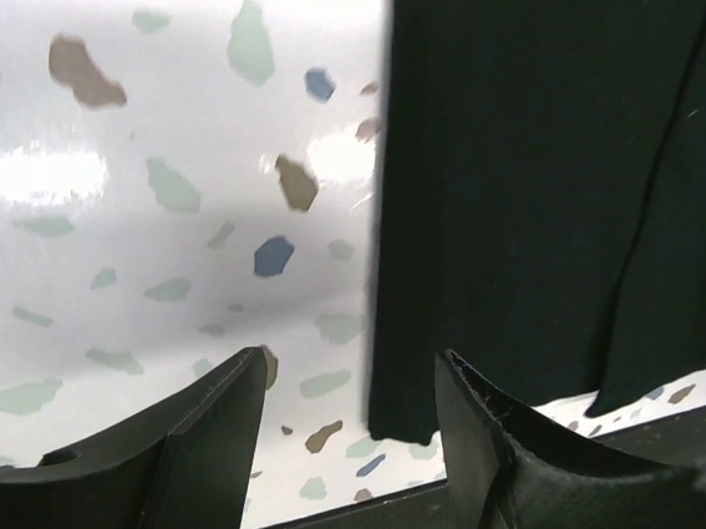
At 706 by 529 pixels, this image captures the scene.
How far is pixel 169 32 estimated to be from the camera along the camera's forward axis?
0.422 feet

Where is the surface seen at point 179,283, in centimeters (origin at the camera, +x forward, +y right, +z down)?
(15.8, -5.6, 0.6)

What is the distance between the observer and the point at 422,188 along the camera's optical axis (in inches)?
6.52

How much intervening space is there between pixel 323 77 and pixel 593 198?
117 mm

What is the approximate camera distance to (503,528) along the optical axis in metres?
0.073

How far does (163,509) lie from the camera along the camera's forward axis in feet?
0.247

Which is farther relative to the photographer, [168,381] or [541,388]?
[541,388]

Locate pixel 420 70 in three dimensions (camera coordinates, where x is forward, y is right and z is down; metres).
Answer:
(0.148, 0.021, -0.059)

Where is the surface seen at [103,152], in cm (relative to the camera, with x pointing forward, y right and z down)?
(13.6, -6.8, -3.1)

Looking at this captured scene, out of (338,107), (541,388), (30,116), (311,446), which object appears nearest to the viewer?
(30,116)

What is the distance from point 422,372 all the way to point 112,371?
0.383 feet

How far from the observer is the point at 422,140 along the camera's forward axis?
0.518 feet

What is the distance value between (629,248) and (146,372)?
0.660 feet

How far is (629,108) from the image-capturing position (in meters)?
0.175

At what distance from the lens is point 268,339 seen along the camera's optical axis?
0.177 m

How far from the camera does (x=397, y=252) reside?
6.87 inches

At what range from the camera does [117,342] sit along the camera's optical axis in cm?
16.1

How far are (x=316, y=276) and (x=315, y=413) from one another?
0.207 ft

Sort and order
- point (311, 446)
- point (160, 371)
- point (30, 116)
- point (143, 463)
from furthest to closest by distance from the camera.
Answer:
point (311, 446) > point (160, 371) > point (30, 116) > point (143, 463)

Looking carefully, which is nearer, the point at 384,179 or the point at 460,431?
the point at 460,431

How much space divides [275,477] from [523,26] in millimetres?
196

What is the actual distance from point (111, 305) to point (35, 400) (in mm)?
43

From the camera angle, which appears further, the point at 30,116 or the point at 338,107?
the point at 338,107
